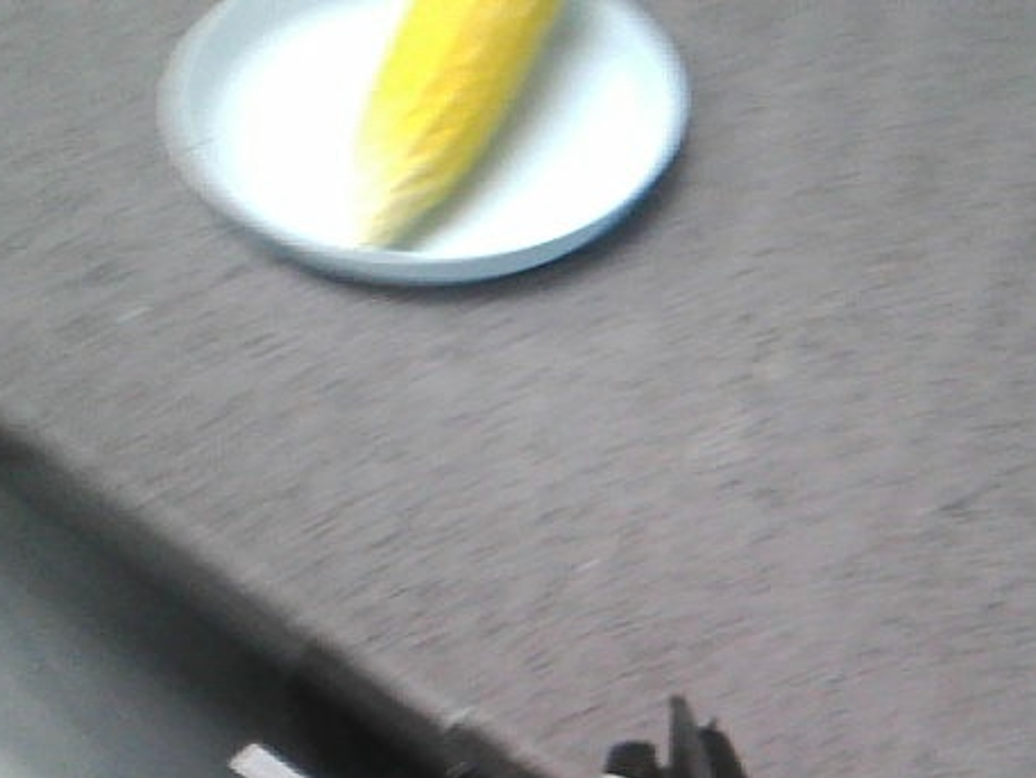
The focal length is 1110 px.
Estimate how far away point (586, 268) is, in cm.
40.2
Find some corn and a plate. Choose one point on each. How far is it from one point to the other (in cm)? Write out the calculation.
Corn: pixel (463, 55), depth ≈ 39.0 cm
Plate: pixel (266, 80), depth ≈ 43.3 cm
Difference across the image ≈ 8.3 cm
Depth difference = 43.3 - 39.0 = 4.3 cm
Total distance = √(difference across the image² + depth difference²) = √(8.3² + 4.3²) = 9.3 cm
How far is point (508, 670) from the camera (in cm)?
31.1
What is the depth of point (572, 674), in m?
0.312
